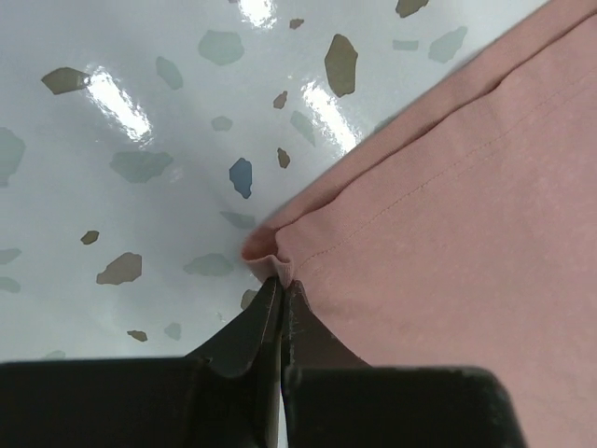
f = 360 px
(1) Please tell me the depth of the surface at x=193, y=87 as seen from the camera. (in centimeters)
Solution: 12.8 centimeters
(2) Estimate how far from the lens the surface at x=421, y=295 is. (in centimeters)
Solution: 18.3 centimeters
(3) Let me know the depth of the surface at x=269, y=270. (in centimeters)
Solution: 15.7 centimeters
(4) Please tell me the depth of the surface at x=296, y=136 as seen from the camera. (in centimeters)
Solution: 14.1 centimeters
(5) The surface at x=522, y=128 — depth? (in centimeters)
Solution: 15.8 centimeters
